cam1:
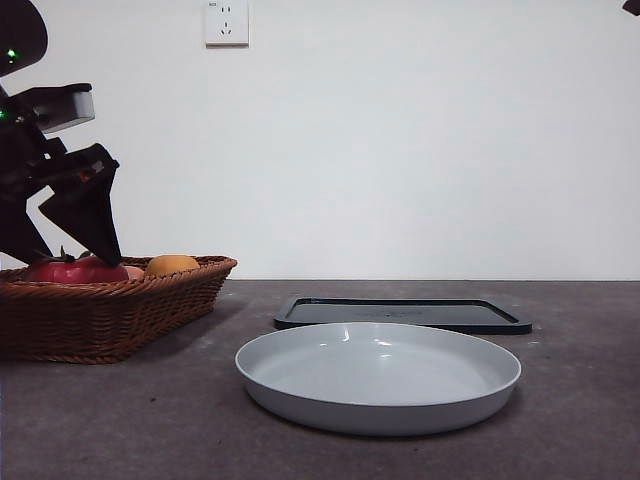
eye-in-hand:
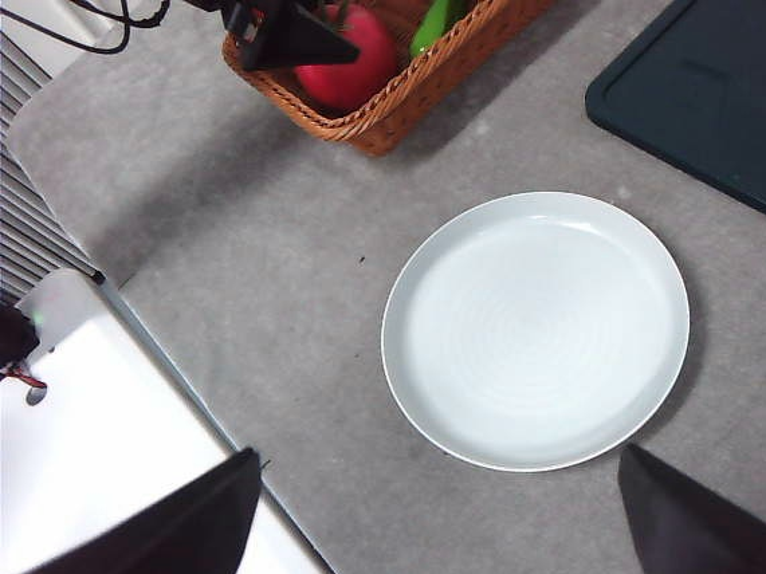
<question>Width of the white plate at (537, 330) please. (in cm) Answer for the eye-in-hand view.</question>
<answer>18.6</answer>
